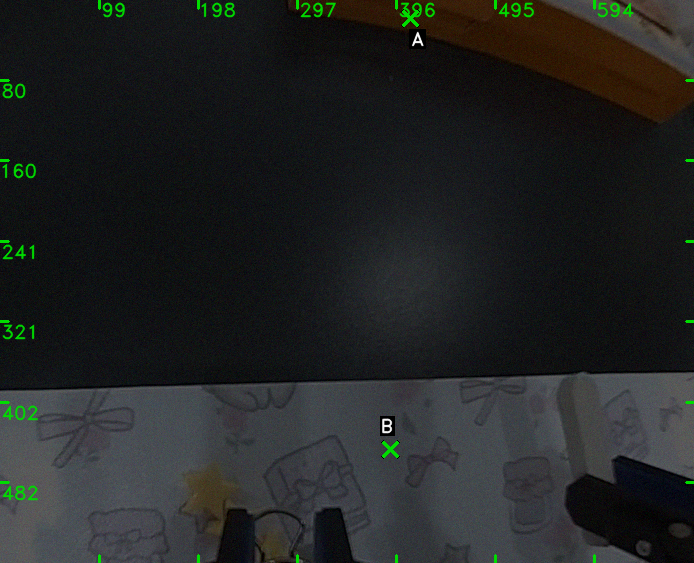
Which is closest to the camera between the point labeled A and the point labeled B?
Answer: the point labeled B
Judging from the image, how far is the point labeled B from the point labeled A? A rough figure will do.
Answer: 27 cm
